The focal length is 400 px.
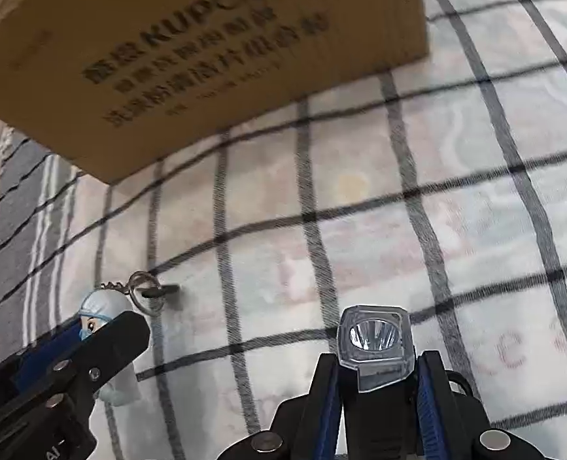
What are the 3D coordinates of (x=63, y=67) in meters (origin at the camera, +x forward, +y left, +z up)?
(0.167, 0.112, 0.079)

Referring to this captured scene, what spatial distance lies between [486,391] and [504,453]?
0.093 meters

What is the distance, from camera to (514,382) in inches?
5.41

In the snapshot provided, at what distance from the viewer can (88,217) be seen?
27.9 centimetres

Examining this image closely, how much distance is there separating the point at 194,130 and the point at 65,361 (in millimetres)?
155

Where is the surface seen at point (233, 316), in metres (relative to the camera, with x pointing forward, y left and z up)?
(0.202, 0.027, -0.043)

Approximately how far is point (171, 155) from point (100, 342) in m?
0.148

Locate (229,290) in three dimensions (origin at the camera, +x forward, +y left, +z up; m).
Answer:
(0.207, 0.028, -0.031)

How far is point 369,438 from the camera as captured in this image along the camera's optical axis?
102 mm

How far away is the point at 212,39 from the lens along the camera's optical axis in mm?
174

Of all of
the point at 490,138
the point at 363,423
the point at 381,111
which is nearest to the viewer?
the point at 363,423

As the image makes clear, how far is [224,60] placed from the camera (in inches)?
7.39

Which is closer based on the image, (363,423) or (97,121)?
(363,423)

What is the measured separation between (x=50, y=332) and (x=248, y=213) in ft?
0.617

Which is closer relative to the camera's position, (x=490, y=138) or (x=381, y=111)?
(x=490, y=138)

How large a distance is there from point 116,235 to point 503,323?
0.237m

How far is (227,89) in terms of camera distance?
209mm

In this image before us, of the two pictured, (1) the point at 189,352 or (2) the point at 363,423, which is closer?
(2) the point at 363,423

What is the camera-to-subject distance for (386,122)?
20.1cm

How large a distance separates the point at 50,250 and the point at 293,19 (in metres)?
0.254

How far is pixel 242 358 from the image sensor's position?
7.57 inches

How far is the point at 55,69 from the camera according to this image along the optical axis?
16.6 cm

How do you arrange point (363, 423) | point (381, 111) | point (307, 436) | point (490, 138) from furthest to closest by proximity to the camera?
point (381, 111), point (490, 138), point (363, 423), point (307, 436)
